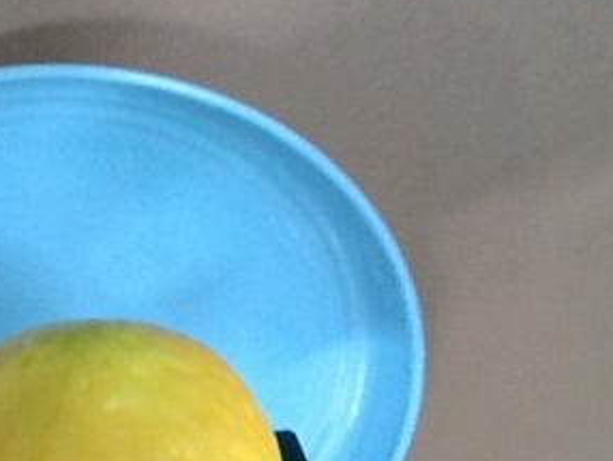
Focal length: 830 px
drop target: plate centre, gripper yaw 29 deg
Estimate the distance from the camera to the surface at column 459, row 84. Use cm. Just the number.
23.1
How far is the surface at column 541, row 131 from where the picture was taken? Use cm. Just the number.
24.4
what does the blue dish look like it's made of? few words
plastic, by the look of it
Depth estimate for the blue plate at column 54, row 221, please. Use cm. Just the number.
20.8
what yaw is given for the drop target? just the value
29 deg
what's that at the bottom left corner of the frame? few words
a round yellow fruit, greenish on top
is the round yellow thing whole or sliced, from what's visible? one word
whole
